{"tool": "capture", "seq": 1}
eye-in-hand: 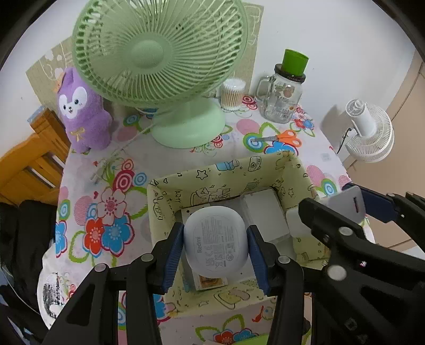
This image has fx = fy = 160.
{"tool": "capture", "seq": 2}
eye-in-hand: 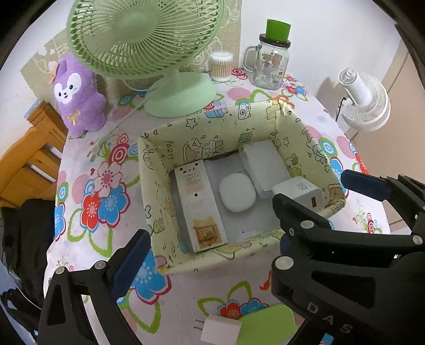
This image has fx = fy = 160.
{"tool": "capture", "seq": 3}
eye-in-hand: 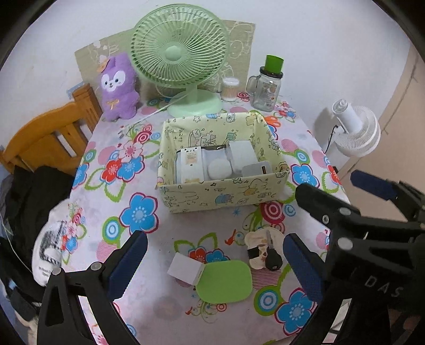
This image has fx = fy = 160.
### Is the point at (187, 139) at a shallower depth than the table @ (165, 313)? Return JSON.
{"answer": false}

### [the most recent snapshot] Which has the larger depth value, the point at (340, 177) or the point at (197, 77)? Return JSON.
{"answer": "point at (340, 177)"}

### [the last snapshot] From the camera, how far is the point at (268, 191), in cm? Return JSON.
{"answer_cm": 26.4}

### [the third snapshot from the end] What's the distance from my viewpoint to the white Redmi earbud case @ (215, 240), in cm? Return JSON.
{"answer_cm": 10.5}

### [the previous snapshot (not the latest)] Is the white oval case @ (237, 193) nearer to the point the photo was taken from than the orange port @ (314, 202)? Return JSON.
{"answer": false}

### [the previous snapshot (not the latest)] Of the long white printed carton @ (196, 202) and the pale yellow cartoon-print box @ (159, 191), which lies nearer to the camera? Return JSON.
{"answer": "pale yellow cartoon-print box"}

